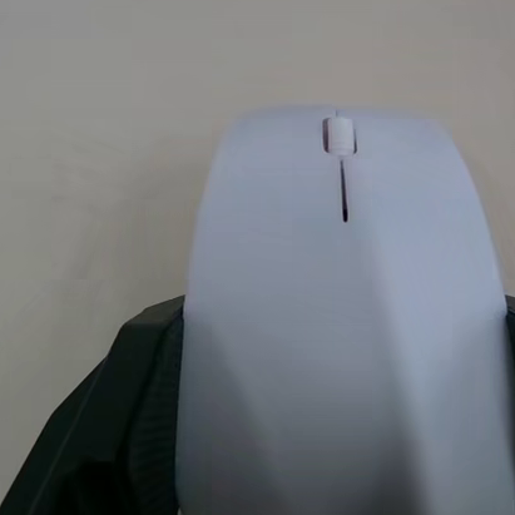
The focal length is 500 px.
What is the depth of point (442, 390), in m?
0.072
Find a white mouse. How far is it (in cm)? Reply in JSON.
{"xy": [348, 402], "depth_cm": 7.0}
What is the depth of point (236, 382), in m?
0.074
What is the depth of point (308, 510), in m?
0.068
